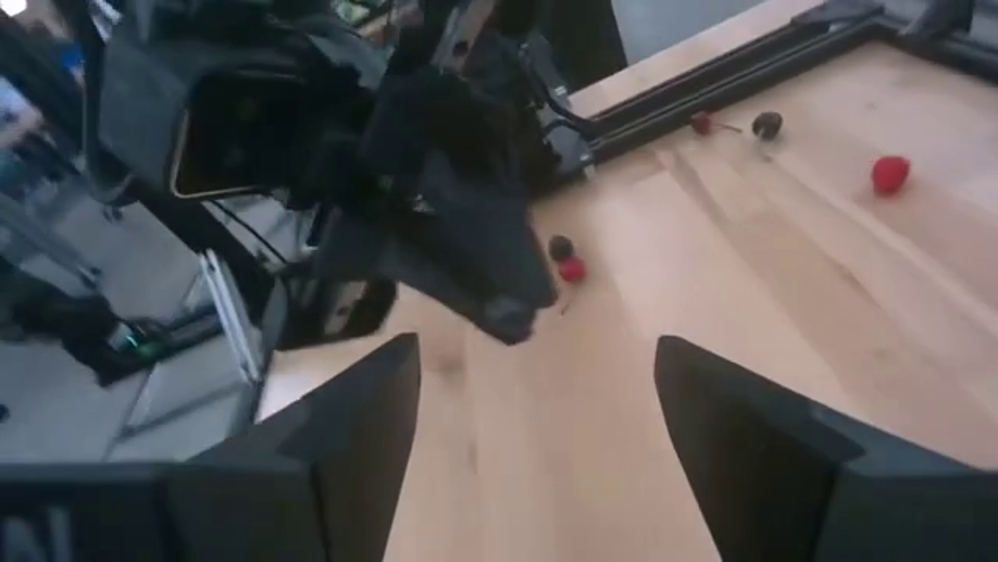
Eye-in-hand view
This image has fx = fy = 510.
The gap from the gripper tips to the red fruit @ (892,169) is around 390 mm.
